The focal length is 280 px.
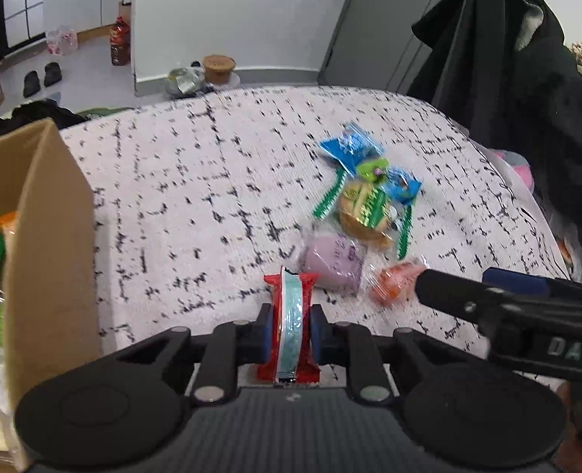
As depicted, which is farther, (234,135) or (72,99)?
(72,99)

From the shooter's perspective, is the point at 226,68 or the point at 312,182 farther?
the point at 226,68

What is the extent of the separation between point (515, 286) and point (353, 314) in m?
0.126

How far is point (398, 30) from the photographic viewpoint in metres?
0.828

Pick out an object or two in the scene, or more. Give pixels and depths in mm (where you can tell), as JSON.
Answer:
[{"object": "purple packet", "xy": [335, 261], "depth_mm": 189}, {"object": "orange packet", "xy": [394, 284], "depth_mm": 185}, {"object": "open cardboard box", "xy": [41, 233]}, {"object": "green-edged biscuit packet", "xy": [366, 210], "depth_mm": 218}]

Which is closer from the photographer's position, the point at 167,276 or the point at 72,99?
the point at 167,276

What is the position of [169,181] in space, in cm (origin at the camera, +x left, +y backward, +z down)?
(10.4, -22.2, -4.7)

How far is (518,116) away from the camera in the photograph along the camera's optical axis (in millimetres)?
298

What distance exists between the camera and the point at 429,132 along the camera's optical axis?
346 millimetres

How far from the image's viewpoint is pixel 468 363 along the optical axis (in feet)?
0.208

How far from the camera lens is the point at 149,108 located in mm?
266

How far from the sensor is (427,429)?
4.3 centimetres

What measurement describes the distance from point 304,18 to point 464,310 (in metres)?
1.382

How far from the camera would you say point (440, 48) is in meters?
0.455

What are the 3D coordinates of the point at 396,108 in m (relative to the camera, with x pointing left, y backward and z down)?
(-0.150, -0.356, -0.184)

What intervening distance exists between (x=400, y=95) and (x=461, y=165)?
0.526 feet

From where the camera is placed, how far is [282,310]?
0.130 metres

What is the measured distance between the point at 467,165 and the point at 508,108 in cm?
13.9
